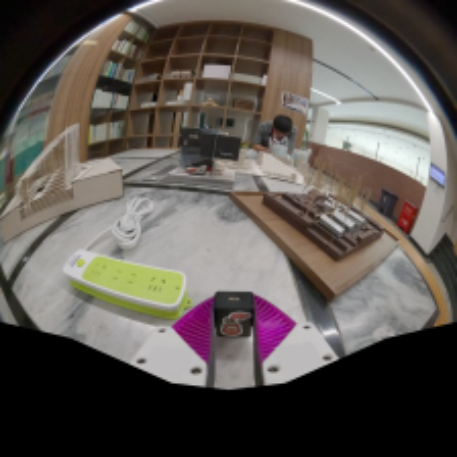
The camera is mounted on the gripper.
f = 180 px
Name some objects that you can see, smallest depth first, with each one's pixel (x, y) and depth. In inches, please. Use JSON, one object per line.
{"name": "green white power strip", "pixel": [160, 292], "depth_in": 7.4}
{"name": "wooden board", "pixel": [331, 278], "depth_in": 11.0}
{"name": "brown architectural model", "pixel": [337, 229], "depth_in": 14.8}
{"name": "white architectural model", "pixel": [272, 166], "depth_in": 42.1}

